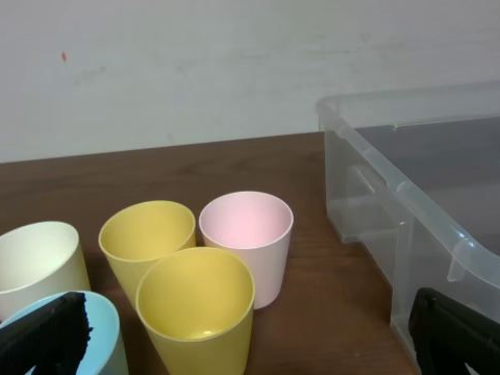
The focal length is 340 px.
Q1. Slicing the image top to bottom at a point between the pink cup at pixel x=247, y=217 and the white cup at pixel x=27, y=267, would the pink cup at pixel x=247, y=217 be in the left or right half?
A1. right

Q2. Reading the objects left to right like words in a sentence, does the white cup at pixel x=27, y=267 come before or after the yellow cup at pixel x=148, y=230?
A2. before

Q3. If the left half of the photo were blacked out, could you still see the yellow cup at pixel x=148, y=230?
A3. no

